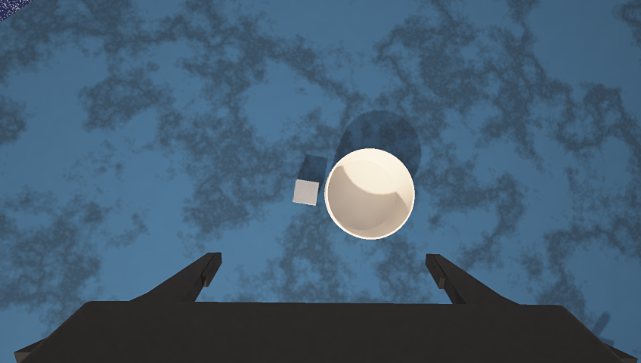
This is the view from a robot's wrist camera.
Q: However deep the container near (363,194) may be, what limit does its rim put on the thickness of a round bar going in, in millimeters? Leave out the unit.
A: 77
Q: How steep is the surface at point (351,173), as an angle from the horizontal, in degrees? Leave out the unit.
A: 0
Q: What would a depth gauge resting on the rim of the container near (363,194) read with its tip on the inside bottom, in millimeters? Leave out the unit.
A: 32
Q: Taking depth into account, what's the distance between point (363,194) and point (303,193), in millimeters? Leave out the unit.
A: 63
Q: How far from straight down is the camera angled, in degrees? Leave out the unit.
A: 8
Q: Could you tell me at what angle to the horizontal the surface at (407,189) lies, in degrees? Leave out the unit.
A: 86
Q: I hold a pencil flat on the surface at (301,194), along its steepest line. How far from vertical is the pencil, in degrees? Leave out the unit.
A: 90
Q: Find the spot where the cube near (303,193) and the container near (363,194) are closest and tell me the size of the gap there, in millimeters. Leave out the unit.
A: 6
